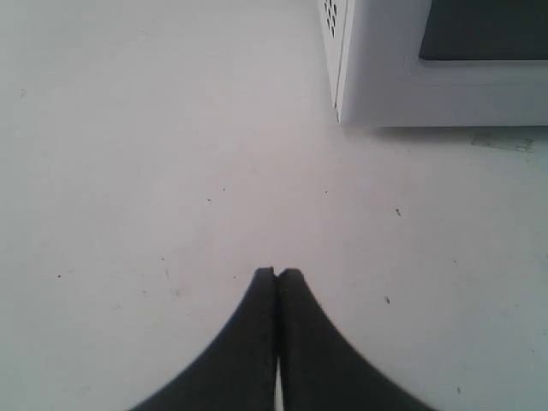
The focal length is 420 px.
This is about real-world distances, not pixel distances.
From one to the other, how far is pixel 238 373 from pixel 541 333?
23.2 cm

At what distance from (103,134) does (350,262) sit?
0.248 m

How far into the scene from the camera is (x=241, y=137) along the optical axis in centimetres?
37.6

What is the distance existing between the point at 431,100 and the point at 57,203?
11.66 inches

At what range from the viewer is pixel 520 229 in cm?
29.2

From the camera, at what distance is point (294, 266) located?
0.883 ft

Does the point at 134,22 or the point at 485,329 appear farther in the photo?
the point at 134,22

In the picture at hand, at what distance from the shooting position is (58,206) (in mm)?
310

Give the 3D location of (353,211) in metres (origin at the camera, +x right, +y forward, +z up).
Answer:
(0.059, 0.306, -0.018)

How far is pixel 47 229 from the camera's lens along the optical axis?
293mm

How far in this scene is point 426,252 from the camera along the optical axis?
27.7cm

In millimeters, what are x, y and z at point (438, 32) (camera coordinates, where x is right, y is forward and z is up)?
(114, 291, 106)

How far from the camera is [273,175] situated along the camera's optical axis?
33.7cm

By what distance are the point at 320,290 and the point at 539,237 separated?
0.514 feet

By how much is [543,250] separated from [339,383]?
27.1 cm

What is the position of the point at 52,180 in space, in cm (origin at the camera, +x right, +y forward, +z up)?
(-17.2, 33.3, 0.5)

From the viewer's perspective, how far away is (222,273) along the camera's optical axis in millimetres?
265

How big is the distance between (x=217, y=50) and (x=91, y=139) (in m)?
0.202

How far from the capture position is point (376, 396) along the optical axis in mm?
62

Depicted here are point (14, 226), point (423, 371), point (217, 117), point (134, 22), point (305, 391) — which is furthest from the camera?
point (134, 22)

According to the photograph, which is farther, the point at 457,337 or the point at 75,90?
the point at 75,90

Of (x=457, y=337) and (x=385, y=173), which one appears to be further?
(x=385, y=173)

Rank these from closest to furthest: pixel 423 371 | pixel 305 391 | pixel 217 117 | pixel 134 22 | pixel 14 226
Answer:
pixel 305 391, pixel 423 371, pixel 14 226, pixel 217 117, pixel 134 22
